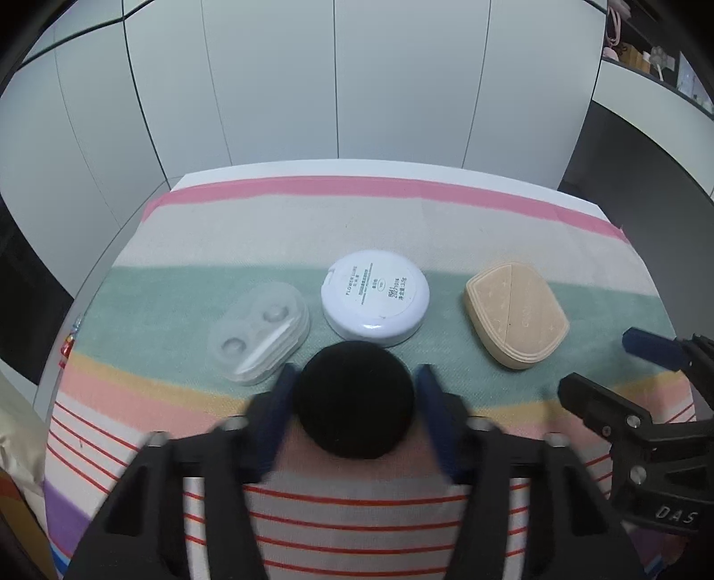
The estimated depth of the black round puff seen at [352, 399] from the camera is 10 centimeters.
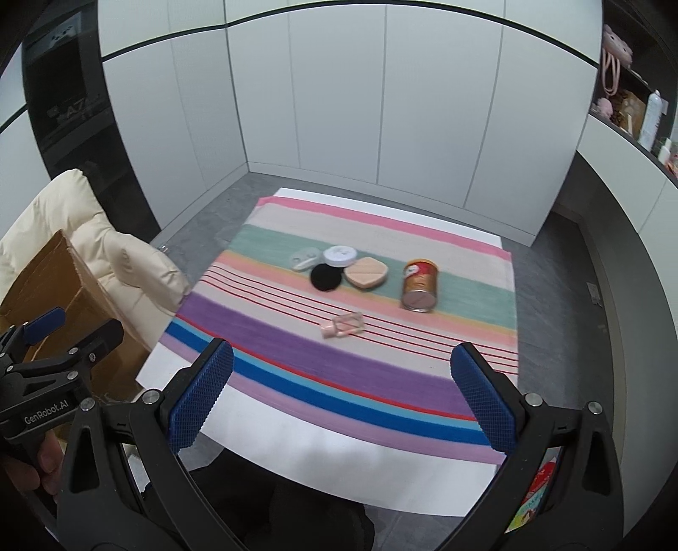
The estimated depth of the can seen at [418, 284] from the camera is 36 centimeters.
